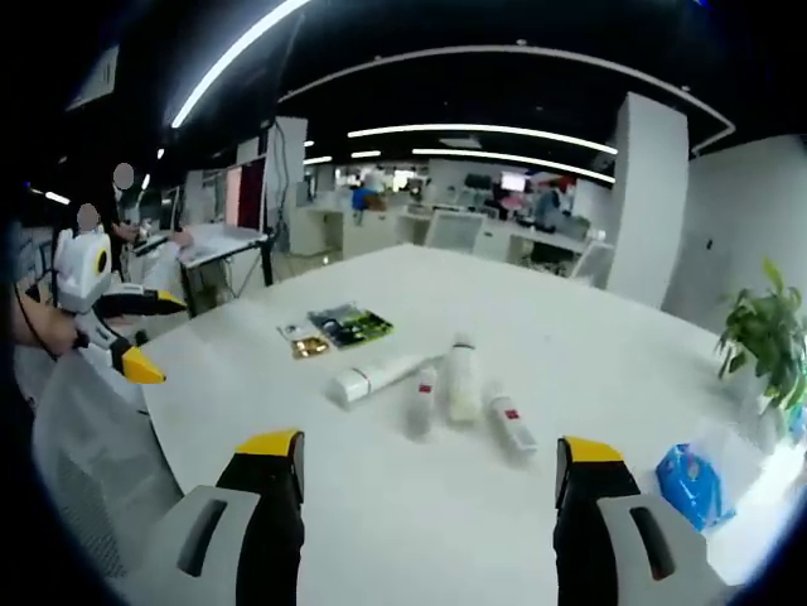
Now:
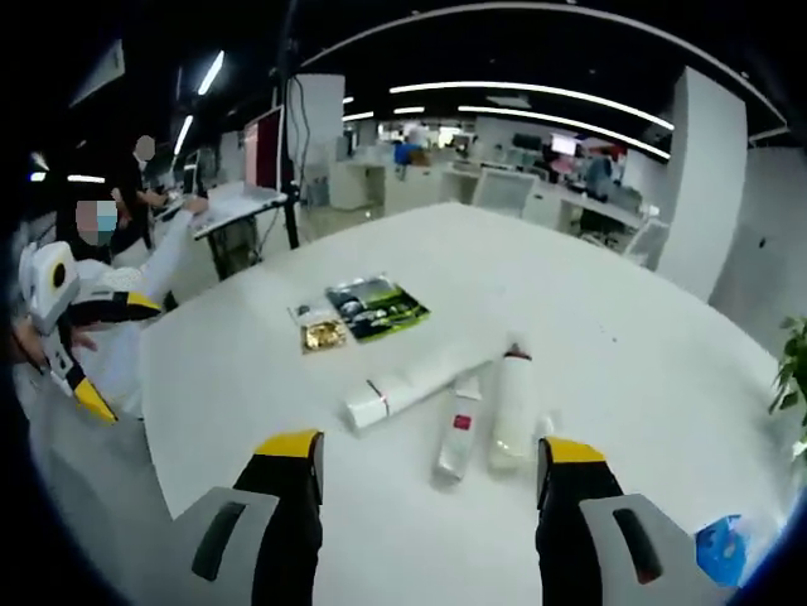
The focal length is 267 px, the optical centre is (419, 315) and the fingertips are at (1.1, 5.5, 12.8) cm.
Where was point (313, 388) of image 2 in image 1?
[305, 382]
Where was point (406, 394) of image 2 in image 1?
[381, 378]
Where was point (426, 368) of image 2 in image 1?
[397, 358]
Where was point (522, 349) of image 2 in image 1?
[467, 343]
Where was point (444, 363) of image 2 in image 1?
[410, 356]
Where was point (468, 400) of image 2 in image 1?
[428, 375]
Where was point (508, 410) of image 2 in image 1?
[461, 380]
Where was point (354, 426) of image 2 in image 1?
[345, 400]
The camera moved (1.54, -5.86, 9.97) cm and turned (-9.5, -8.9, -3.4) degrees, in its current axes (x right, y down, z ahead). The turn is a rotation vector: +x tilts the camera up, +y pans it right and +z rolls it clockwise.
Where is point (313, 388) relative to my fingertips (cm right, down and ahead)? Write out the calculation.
In image 1: (305, 382)
Lens distortion: small
With the camera's turn undone = (305, 382) rotated by (9.5, 8.9, 3.4) degrees = (351, 329)
Shift in y = 329 - 388 = -59 px
Pixels from centre = 329 - 315 = 14 px
Depth = (focal length × move down - pixels from centre × move ahead) / shift = (267 × (-5.86) - 14 × 9.97) / (-59) = (-1564.62 - 139.58) / (-59) = -1704.2 / (-59) = 28.9 cm
Right of the camera ≈ -12.5 cm
Down from the camera ≈ 8.5 cm
Offset = (right, down, depth) - fingertips = (-12.5, 8.5, 28.9) - (1.1, 5.5, 12.8) = (-13.6, 3.0, 16.1) cm
Would the fingertips close on that exact spot? no
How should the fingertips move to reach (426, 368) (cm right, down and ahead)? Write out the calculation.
In image 1: (397, 358)
Lens distortion: small
With the camera's turn undone = (397, 358) rotated by (9.5, 8.9, 3.4) degrees = (437, 313)
Shift in y = 313 - 368 = -55 px
Pixels from centre = 313 - 315 = -2 px
Depth = (focal length × move down - pixels from centre × move ahead) / shift = (267 × (-5.86) - (-2) × 9.97) / (-55) = (-1564.62 - (-19.94)) / (-55) = -1544.68 / (-55) = 28.1 cm
Right of the camera = (x - centre x) × depth / focal length = (426 - 419) × 28.1 / 267 = 0.7 cm
Down from the camera = (y - centre y) × depth / focal length = (368 - 315) × 28.1 / 267 = 5.6 cm
Offset = (right, down, depth) - fingertips = (0.7, 5.6, 28.1) - (1.1, 5.5, 12.8) = (-0.4, 0.1, 15.3) cm
Would the fingertips close on that exact spot? no
